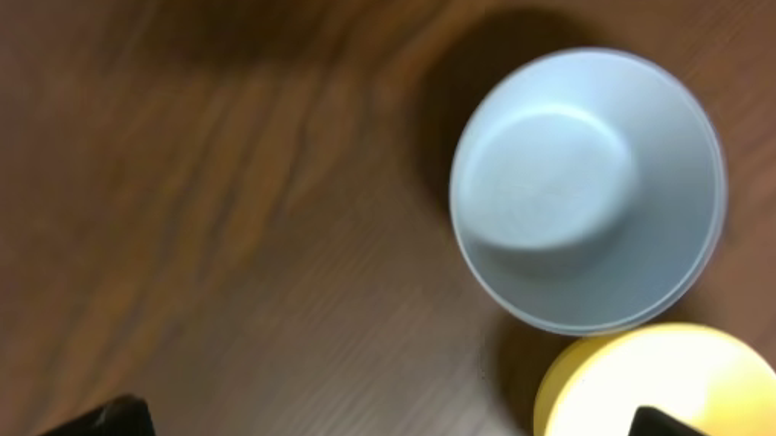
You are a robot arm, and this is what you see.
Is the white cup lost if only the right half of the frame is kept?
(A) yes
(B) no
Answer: B
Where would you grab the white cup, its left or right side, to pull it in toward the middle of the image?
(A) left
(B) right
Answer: A
